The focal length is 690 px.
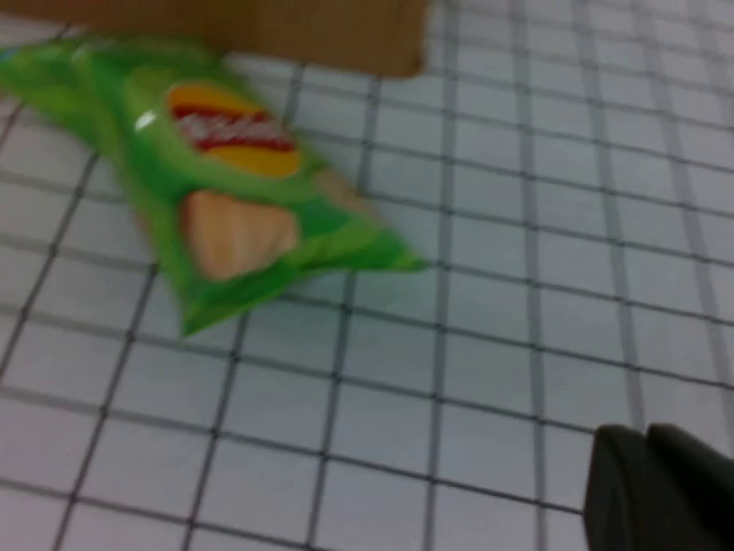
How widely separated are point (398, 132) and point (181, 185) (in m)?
0.168

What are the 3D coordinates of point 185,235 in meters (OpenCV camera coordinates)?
(-0.073, -0.022, 0.282)

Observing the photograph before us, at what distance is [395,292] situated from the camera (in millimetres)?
351

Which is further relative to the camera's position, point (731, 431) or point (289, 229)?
point (731, 431)

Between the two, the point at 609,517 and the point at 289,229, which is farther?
the point at 289,229

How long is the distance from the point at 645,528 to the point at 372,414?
234 mm

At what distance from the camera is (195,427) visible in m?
0.301

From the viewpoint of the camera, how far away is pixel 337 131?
0.405 m

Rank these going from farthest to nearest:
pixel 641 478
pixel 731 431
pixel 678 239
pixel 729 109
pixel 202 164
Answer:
pixel 729 109 > pixel 678 239 > pixel 731 431 > pixel 202 164 > pixel 641 478

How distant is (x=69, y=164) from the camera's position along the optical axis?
0.364 m

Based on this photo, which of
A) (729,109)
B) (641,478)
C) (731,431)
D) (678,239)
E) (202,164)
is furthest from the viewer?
(729,109)

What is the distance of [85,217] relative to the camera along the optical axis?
349mm

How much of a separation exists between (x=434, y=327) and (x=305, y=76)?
7.26 inches

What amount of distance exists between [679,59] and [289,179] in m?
0.330

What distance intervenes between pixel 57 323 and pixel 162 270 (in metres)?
0.056

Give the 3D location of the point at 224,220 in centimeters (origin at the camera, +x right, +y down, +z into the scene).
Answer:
(-5.6, -2.8, 27.6)

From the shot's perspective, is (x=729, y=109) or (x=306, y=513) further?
(x=729, y=109)

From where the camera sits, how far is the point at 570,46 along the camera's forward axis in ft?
1.575

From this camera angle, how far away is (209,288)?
27.1 centimetres

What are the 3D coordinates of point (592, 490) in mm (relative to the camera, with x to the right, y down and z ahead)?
(38, 33, 116)

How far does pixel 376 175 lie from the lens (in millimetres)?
392

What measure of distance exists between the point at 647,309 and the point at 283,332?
19.1cm

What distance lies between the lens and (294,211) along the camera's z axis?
29.8cm
